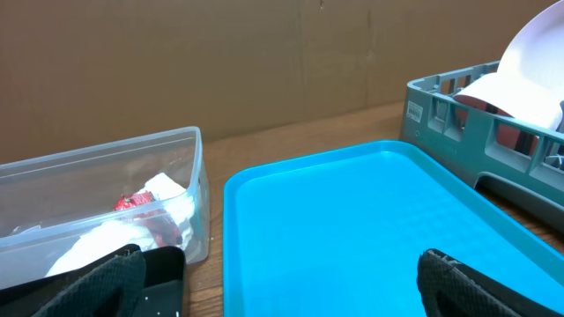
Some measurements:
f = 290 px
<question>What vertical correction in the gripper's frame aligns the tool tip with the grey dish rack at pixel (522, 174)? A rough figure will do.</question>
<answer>Down: 8 centimetres</answer>
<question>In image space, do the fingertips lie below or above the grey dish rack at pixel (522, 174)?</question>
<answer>Below</answer>
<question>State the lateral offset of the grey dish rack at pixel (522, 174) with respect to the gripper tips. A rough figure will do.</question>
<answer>Right: 26 centimetres</answer>
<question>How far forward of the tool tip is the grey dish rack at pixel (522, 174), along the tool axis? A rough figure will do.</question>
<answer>20 centimetres</answer>
